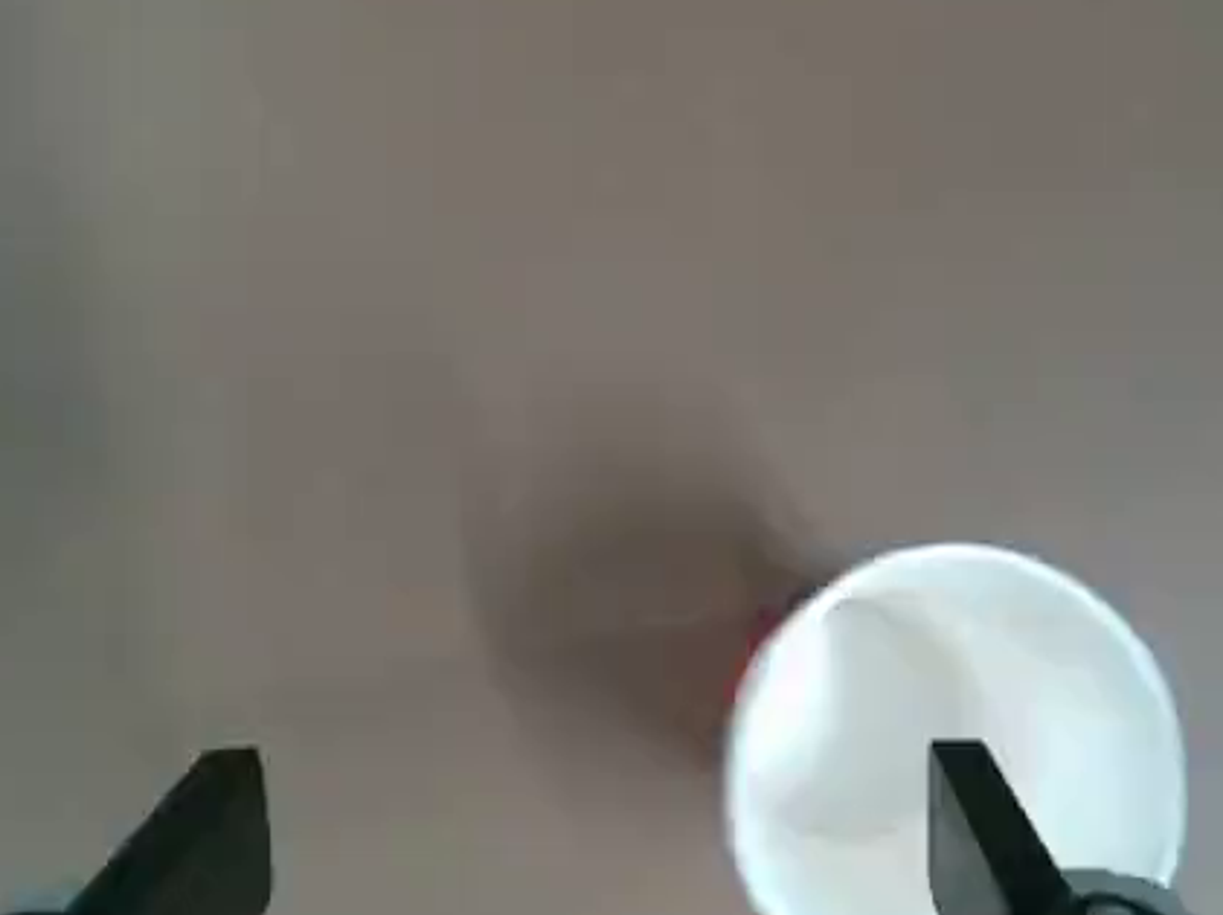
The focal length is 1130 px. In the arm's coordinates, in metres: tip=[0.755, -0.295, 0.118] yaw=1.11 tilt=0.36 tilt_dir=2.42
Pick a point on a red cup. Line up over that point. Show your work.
Red cup: pixel (855, 718)
Going straight down, the gripper lands at: (591, 701)
Error right in the picture: about 0.060 m
Error up in the picture: about -0.004 m
Picture right, in the arm's axes = (cos(yaw), sin(yaw)) = (cos(1.11), sin(1.11)) = (0.445, 0.896)
Picture up, in the arm's axes = (-sin(yaw), cos(yaw)) = (-0.896, 0.445)
Move = error right * picture right + error up * picture up = 0.060 * (0.445, 0.896) + (-0.004) * (-0.896, 0.445) = (0.030, 0.052) m
Goal = tip + move = (0.755, -0.295) + (0.030, 0.052) = (0.785, -0.243) m
Distance to move = sqrt(0.030^2 + 0.052^2) = 0.060 m
Lined up already (within 0.02 m)? 0.060 >= 0.02, so no
